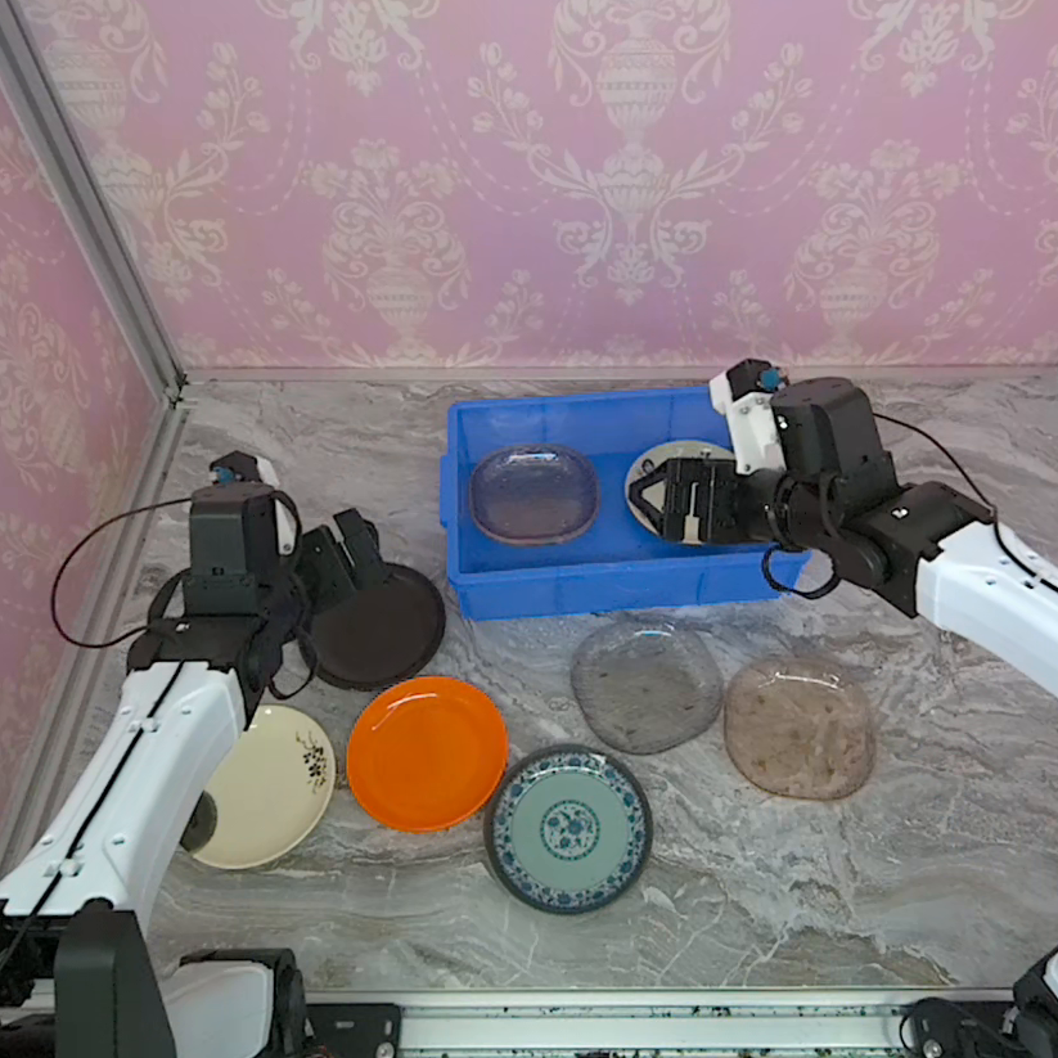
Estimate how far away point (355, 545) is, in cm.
79.3
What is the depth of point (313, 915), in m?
0.828
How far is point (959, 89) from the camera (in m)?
0.967
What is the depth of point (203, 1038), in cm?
56.3
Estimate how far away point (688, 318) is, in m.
1.206
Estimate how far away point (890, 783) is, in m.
0.896
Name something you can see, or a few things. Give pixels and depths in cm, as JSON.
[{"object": "orange round plate", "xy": [427, 753], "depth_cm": 90.6}, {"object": "grey glass plate", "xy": [644, 687], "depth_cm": 95.7}, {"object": "pink glass plate", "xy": [527, 495], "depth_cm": 109.1}, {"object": "brown glass plate", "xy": [796, 730], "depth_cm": 93.1}, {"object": "teal patterned round plate", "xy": [568, 831], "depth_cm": 86.6}]
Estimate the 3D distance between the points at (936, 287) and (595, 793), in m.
0.731
